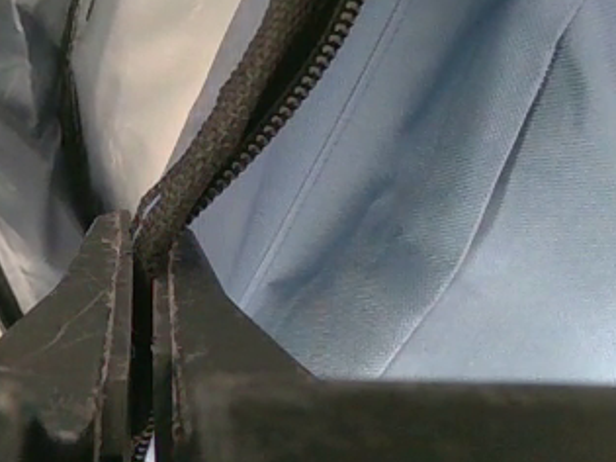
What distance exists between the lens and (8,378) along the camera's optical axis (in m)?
0.076

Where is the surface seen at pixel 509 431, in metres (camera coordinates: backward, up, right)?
(-0.036, -0.008, 0.008)

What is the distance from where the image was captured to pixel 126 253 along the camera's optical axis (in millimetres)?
119

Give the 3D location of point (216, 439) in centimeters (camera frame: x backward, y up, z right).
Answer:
(-3.6, -0.9, -0.4)

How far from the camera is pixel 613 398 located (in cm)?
3.8

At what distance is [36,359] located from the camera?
0.082 metres

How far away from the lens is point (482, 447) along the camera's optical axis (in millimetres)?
36

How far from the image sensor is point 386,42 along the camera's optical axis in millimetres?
302

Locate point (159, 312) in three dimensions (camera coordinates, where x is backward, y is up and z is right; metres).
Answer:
(-0.100, -0.010, -0.018)

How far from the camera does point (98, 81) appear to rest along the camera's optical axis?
40.5cm

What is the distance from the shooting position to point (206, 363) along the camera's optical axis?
0.278 ft

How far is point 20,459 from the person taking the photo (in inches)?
1.44
